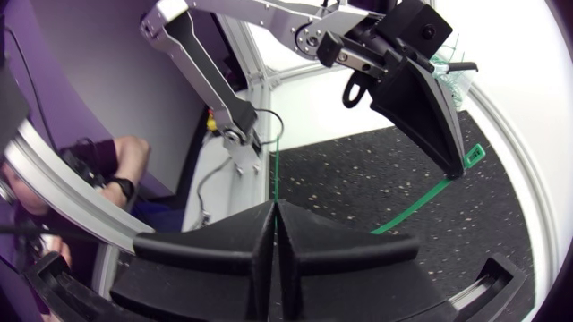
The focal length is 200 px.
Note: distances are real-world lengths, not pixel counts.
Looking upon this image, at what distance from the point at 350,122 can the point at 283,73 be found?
34.5 cm

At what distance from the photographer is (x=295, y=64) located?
2.398ft

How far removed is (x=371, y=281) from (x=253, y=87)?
2.410 ft

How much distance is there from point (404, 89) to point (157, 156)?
5.357 ft

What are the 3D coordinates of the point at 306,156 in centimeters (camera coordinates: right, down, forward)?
(6.6, 1.2, 46.9)

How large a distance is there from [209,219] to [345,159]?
0.339 meters

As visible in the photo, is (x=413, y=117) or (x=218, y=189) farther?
(x=218, y=189)

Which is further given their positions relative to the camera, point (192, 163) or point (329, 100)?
point (192, 163)

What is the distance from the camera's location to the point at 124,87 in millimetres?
1082

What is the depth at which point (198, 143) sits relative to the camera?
1843mm

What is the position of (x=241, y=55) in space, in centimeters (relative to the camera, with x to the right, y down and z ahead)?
(-12.9, -33.4, 65.2)

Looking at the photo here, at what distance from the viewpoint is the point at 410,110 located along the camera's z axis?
4.62 inches

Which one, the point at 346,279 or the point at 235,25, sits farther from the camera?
the point at 235,25

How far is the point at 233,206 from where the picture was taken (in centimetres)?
41.1

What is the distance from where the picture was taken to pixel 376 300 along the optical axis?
0.029 m

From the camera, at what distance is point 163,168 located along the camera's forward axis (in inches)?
56.63

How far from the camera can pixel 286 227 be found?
0.063 metres
